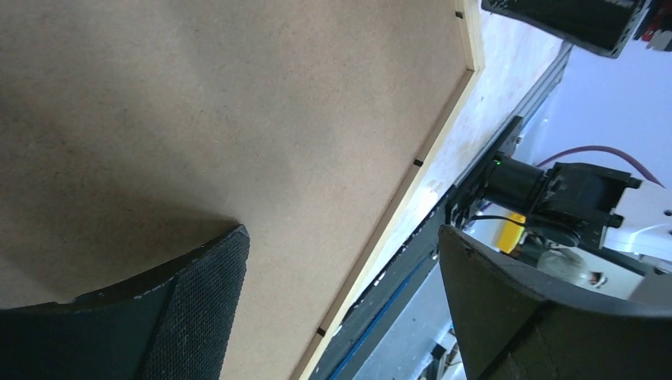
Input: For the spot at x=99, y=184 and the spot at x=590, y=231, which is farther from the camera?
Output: Comparing the spot at x=590, y=231 and the spot at x=99, y=184, the more distant object is the spot at x=590, y=231.
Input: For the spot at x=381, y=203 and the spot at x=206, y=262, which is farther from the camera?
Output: Comparing the spot at x=206, y=262 and the spot at x=381, y=203, the more distant object is the spot at x=381, y=203.
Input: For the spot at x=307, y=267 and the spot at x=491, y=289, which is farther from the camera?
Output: Comparing the spot at x=491, y=289 and the spot at x=307, y=267, the more distant object is the spot at x=307, y=267.
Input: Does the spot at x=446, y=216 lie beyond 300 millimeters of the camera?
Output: yes
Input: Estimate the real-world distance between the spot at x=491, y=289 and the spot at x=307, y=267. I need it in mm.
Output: Taking depth into account, the spot at x=491, y=289 and the spot at x=307, y=267 are 130 millimeters apart.
